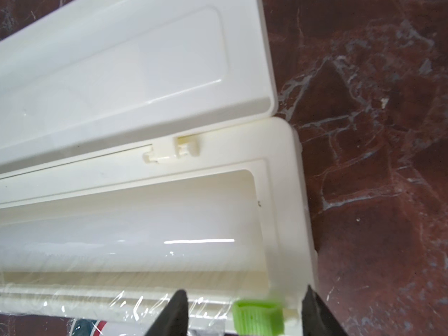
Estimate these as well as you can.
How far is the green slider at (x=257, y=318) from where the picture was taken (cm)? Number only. 10.0
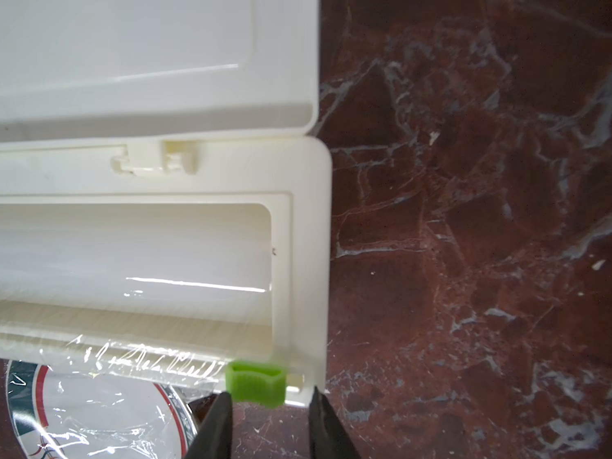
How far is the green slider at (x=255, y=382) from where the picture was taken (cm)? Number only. 9.8
